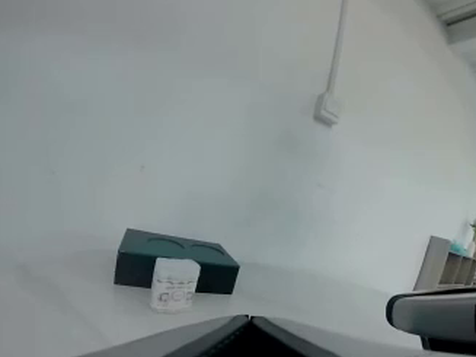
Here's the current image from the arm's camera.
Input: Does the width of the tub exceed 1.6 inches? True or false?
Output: True
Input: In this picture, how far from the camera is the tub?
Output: 12.6 inches
